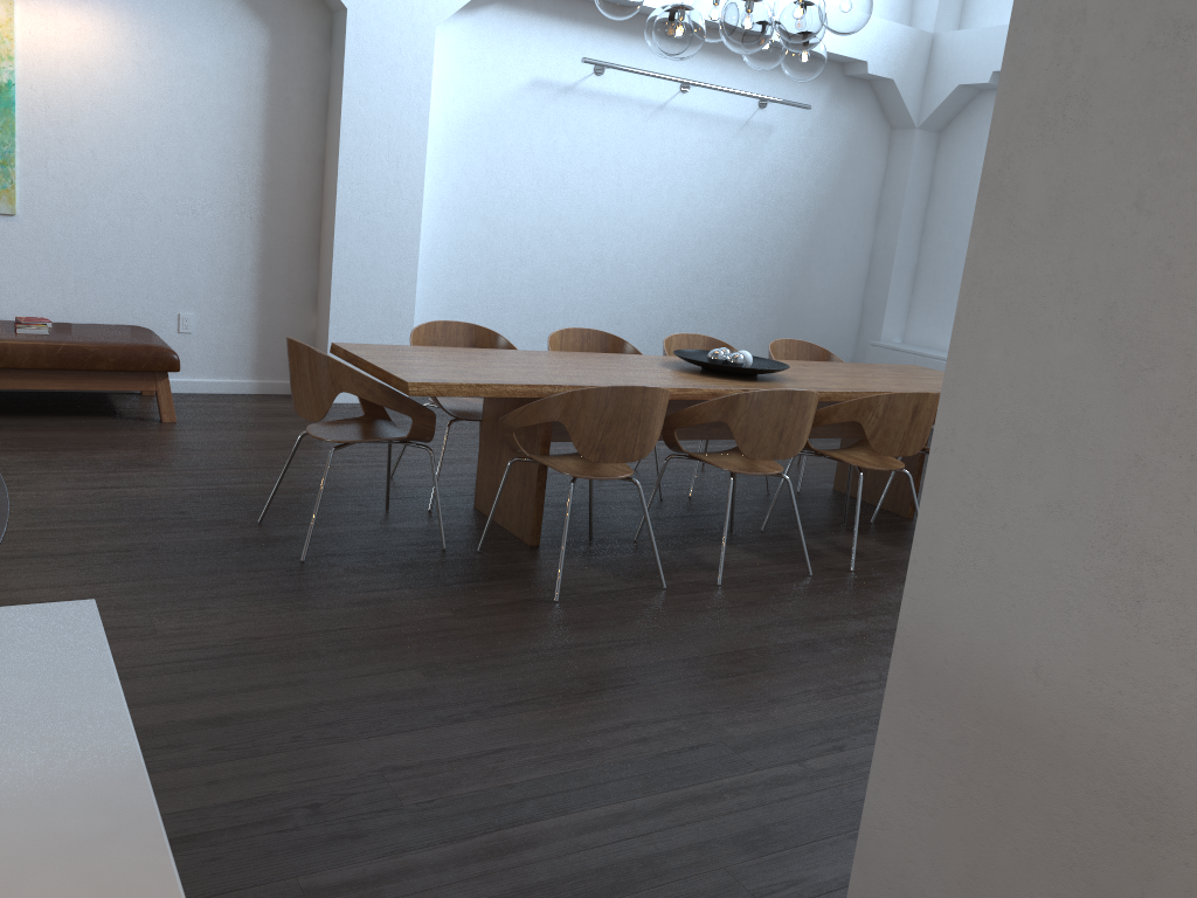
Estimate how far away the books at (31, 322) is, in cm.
609.7
